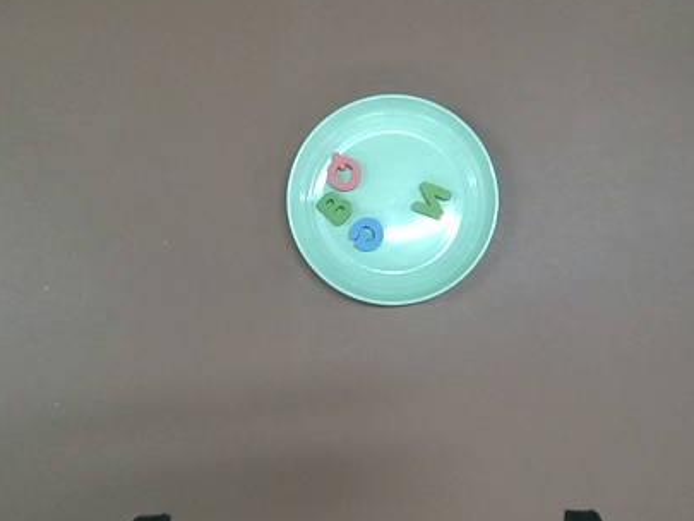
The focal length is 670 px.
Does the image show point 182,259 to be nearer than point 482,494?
No

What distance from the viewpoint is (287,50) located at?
2.191ft

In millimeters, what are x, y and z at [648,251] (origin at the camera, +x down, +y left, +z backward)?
(-9, -294, -622)

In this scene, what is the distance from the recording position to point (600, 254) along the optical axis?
2.055 feet

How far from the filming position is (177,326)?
66.0cm

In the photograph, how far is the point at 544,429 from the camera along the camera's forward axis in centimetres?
62.0

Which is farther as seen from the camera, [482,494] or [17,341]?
[17,341]

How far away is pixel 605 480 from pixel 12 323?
0.596 meters

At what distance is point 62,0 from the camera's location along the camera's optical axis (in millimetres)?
691

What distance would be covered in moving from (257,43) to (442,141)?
0.682 ft

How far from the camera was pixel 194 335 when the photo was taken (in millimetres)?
658

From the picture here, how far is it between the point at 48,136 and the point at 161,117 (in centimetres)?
11.3

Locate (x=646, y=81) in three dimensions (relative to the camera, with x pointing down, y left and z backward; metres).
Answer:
(-0.177, -0.296, -0.633)

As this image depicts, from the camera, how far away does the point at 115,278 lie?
668 mm

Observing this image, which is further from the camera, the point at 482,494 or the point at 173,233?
the point at 173,233

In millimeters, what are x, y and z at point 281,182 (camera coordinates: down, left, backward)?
(-76, 62, -659)

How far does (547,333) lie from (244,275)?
300 mm

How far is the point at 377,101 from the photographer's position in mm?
637

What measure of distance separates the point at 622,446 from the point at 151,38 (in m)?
0.610

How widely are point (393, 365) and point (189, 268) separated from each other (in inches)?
8.65

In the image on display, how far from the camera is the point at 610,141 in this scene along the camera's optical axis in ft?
2.076
